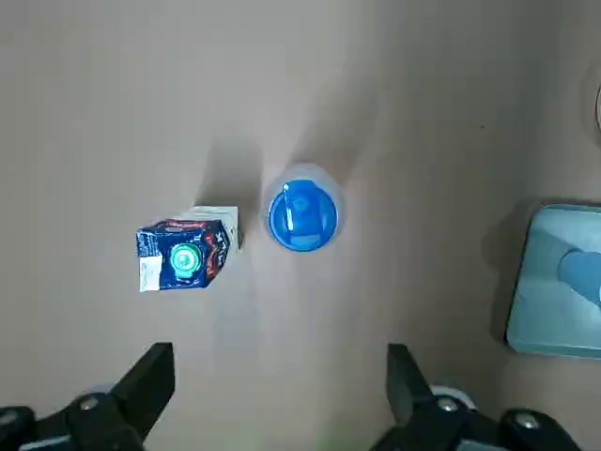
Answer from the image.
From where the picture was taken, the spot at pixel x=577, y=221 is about 57 centimetres away.
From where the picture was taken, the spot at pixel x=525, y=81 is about 53 centimetres away.
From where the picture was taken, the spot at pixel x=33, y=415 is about 10 centimetres away.
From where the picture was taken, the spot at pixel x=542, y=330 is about 61 centimetres away.
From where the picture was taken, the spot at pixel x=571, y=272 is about 55 centimetres away.
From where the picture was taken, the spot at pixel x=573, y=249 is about 58 centimetres away.
